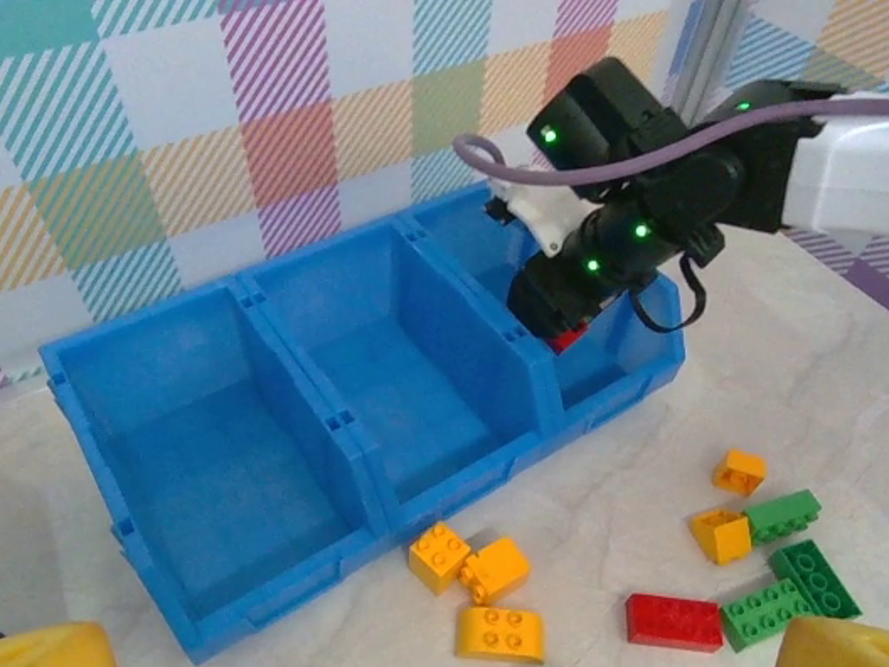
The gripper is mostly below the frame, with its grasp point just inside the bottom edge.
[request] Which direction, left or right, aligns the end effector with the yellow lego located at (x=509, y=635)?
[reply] right
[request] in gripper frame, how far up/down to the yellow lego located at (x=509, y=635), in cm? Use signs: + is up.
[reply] -27.3
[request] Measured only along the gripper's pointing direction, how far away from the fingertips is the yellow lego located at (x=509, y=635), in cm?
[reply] 27.6
